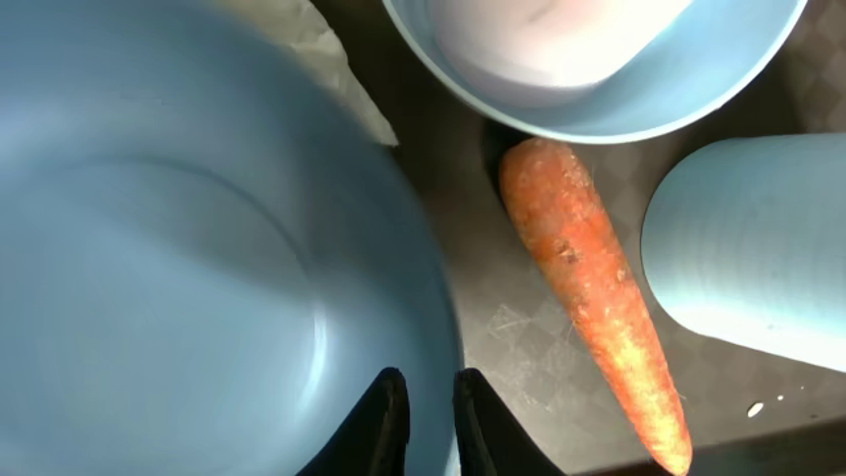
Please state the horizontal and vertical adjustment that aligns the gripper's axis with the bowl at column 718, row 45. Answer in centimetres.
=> right: 8.1 / up: 6.9
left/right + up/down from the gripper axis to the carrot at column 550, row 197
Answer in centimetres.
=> right: 3.9 / up: 2.6
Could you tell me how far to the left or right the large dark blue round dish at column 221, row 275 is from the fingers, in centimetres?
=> left: 7.0
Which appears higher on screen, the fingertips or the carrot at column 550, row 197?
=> the carrot at column 550, row 197
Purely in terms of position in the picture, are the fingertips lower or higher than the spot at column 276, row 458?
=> higher
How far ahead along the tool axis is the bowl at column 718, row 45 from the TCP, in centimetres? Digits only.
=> 5.7
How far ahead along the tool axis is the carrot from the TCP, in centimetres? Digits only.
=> 5.3
